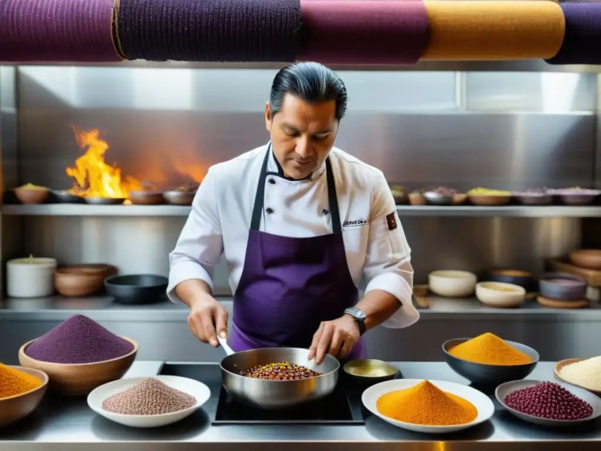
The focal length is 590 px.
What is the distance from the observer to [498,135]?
391 cm

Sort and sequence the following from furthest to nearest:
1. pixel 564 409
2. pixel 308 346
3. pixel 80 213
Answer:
pixel 80 213
pixel 308 346
pixel 564 409

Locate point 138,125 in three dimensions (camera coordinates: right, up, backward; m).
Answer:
(-1.06, 0.65, -3.82)

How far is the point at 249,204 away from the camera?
2268 mm

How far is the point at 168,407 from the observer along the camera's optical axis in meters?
1.48

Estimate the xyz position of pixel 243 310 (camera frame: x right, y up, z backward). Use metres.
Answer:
(-0.22, -0.33, -2.26)

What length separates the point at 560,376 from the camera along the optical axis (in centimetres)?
179

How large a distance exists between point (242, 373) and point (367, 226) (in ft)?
2.63

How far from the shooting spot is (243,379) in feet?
4.93

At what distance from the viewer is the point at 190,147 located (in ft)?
12.6

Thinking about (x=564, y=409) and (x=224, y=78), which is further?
(x=224, y=78)

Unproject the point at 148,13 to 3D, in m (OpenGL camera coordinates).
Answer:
(-0.39, 0.54, -1.50)

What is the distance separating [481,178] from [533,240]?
544mm

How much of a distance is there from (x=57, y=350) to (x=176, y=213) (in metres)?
1.76

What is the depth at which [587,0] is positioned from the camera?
2.12m

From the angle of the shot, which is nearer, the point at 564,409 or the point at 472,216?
the point at 564,409

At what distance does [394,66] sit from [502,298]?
1.47 m

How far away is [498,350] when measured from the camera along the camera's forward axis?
183cm

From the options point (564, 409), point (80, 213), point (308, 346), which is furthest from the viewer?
point (80, 213)

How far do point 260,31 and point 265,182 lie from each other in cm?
81

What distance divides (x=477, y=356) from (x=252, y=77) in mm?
2575

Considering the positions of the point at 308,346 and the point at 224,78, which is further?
the point at 224,78

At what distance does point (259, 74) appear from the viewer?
3.81m
